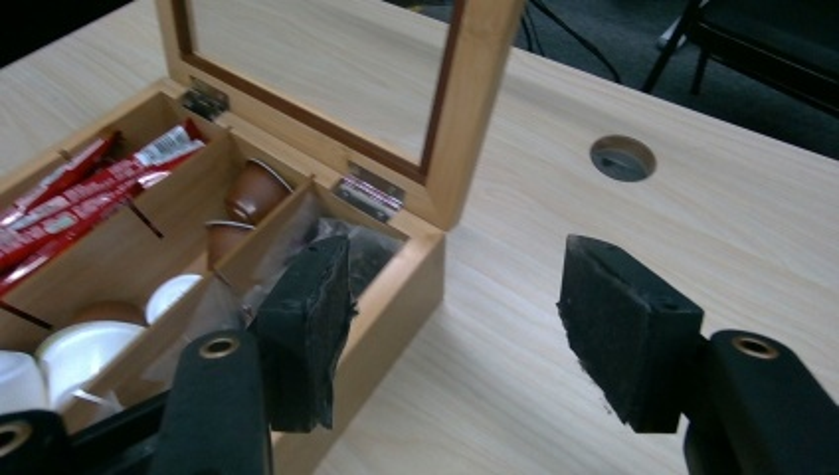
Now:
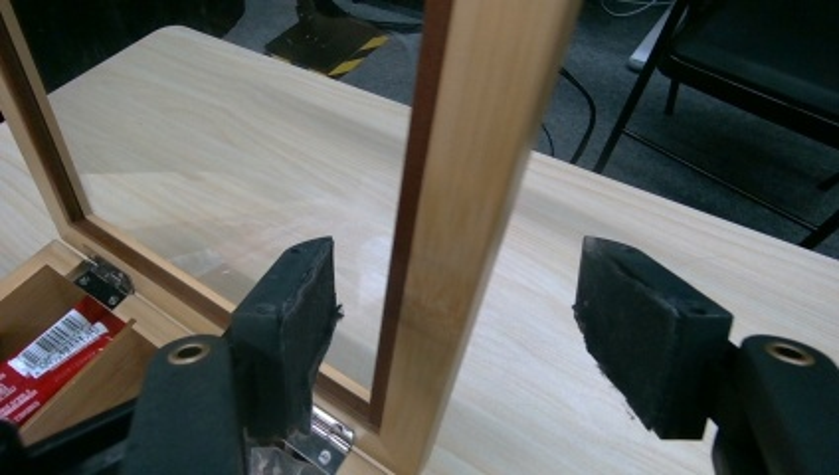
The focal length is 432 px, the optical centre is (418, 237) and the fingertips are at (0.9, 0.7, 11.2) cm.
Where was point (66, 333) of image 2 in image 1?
[174, 142]
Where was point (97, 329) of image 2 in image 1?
[196, 143]
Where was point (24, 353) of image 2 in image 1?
[145, 150]
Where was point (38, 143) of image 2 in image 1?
out of view
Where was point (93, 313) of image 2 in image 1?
[193, 133]
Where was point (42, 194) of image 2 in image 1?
[163, 34]
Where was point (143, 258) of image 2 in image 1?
[240, 79]
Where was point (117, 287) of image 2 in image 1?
[216, 108]
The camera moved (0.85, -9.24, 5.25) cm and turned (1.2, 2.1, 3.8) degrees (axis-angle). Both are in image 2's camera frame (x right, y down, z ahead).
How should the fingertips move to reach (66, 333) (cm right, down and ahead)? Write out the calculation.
In image 1: (174, 142)
Lens distortion: small
Corrected for the turn = (174, 142) rotated by (-1.2, -2.1, -3.8) degrees = (148, 167)
Shift in y = 167 − 333 = -166 px
Pixels from centre = 167 − 237 = -70 px
Depth = (focal length × move down − pixels from centre × move ahead) / shift = (432 × (-9.24) − (-70) × 5.25) / (-166) = (-3991.68 − (-367.5)) / (-166) = -3624.18 / (-166) = 21.8 cm
Right of the camera ≈ -18.0 cm
Down from the camera ≈ 4.9 cm
Offset = (right, down, depth) − fingertips = (-18.0, 4.9, 21.8) − (0.9, 0.7, 11.2) = (-18.9, 4.2, 10.6) cm
Is that point where the fingertips would close? no
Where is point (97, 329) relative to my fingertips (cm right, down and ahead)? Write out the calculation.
In image 1: (196, 143)
Lens distortion: small
Corrected for the turn = (196, 143) rotated by (-1.2, -2.1, -3.8) degrees = (171, 166)
Shift in y = 166 − 329 = -163 px
Pixels from centre = 166 − 237 = -71 px
Depth = (focal length × move down − pixels from centre × move ahead) / shift = (432 × (-9.24) − (-71) × 5.25) / (-163) = (-3991.68 − (-372.75)) / (-163) = -3618.93 / (-163) = 22.2 cm
Right of the camera ≈ -16.7 cm
Down from the camera ≈ 4.8 cm
Offset = (right, down, depth) − fingertips = (-16.7, 4.8, 22.2) − (0.9, 0.7, 11.2) = (-17.6, 4.1, 11.0) cm
Is that point where the fingertips would close? no
